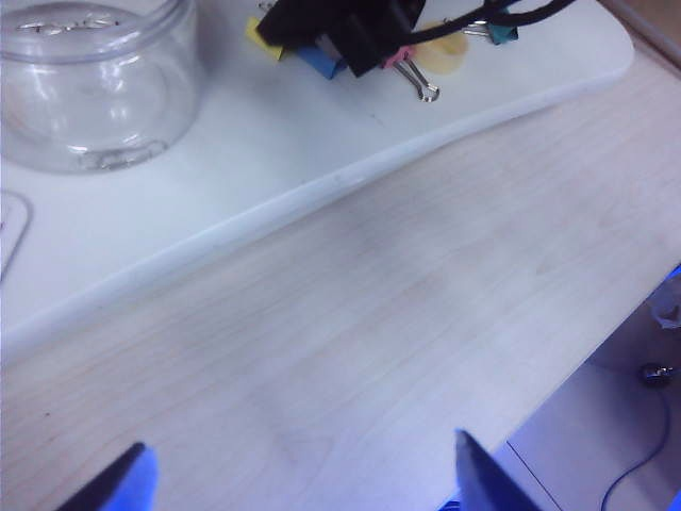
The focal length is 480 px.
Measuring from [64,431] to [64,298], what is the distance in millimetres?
68

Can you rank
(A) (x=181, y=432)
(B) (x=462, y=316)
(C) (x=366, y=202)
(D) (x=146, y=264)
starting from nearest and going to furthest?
(D) (x=146, y=264), (A) (x=181, y=432), (B) (x=462, y=316), (C) (x=366, y=202)

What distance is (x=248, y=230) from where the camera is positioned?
225 mm

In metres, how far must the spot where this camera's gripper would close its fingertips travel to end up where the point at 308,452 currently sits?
0.146

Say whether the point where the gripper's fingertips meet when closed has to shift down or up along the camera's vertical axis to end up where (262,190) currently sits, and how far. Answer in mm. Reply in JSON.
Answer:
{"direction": "up", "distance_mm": 69}

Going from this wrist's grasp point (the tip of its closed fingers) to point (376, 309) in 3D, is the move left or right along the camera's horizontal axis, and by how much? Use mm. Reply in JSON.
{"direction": "right", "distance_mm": 24}

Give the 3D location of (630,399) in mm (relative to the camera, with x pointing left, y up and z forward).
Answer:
(-669, -340, 1157)

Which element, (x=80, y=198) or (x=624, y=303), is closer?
(x=80, y=198)

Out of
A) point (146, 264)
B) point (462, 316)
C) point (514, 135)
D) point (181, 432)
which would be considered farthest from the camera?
point (514, 135)

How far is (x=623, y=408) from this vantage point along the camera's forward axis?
1.141 meters

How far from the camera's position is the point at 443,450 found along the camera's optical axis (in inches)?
9.69

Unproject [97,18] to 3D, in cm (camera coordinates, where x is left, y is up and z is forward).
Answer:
(13.0, 12.3, 24.9)

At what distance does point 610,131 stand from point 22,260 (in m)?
0.425

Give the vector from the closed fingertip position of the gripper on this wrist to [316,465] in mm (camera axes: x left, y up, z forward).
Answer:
(6, -60, 133)

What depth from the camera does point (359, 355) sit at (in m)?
0.259

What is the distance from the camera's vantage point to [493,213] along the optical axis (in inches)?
13.10

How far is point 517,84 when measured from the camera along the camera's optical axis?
1.023ft

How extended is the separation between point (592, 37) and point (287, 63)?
0.240 m

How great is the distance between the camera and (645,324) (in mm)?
1278

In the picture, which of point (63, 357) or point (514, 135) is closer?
point (63, 357)

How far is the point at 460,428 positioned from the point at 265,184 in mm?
160

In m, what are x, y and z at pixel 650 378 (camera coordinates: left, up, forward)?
(-0.727, -0.294, 1.173)

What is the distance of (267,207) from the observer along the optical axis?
224 millimetres

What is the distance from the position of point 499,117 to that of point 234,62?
0.163m

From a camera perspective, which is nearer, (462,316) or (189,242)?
(189,242)

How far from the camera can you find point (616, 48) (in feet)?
1.192

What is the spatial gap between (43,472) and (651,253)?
38.9cm
